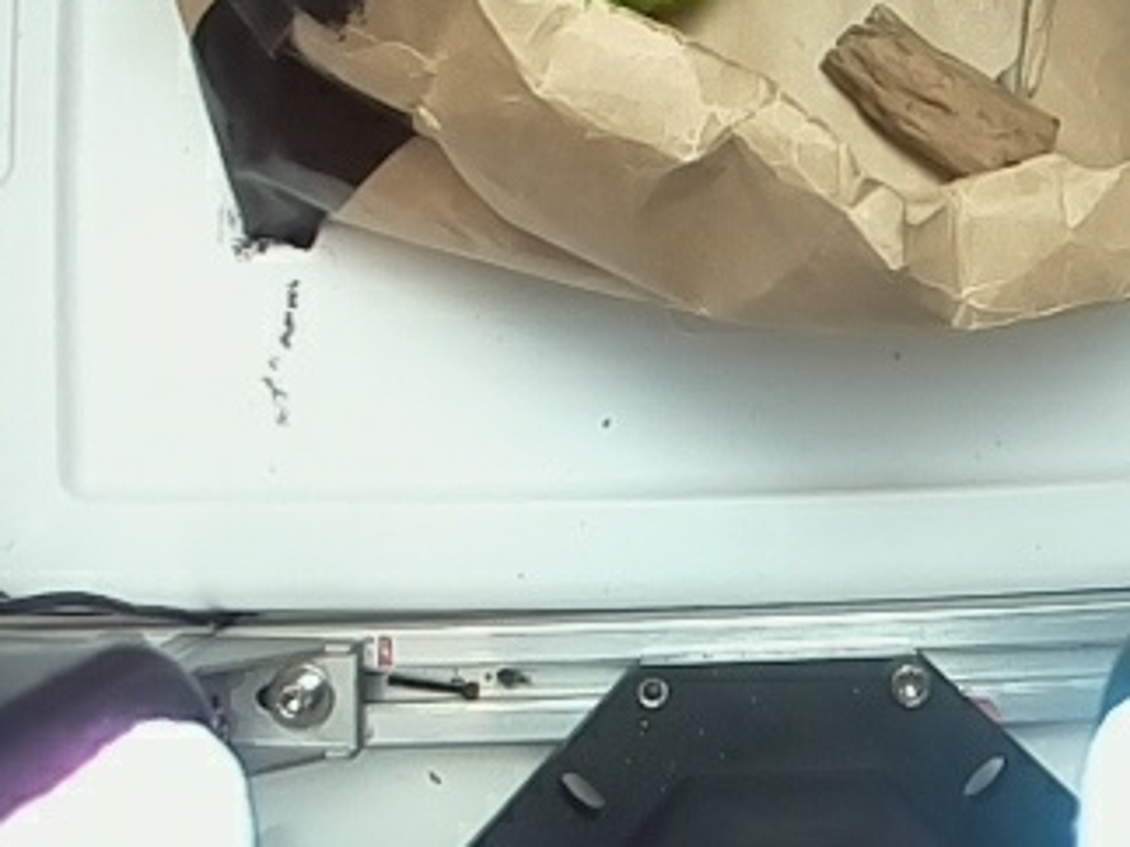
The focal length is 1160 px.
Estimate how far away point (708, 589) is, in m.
0.286
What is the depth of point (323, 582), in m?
0.287
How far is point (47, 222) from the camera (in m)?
0.295
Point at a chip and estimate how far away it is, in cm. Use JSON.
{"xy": [939, 99], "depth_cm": 27.9}
